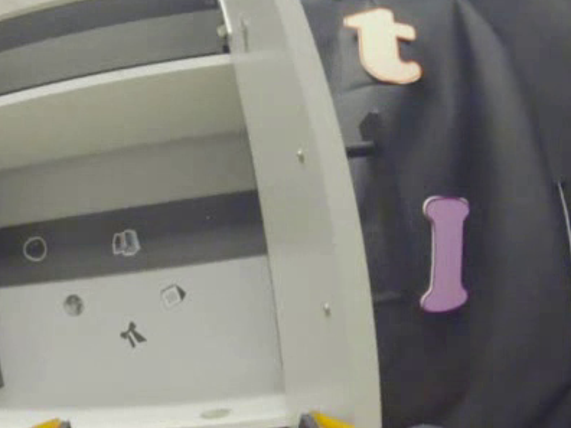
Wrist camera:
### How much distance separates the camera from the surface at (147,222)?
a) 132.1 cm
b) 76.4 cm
b)

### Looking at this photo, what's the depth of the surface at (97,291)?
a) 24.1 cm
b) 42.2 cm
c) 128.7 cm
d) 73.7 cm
d)

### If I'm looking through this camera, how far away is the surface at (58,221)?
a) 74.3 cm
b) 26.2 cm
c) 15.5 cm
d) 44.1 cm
a)

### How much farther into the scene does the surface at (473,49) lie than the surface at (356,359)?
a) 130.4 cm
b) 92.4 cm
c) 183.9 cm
b)

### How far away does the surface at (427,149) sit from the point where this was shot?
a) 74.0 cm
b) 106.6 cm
b)

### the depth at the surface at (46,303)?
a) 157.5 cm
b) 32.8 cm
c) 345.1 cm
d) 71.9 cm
d)

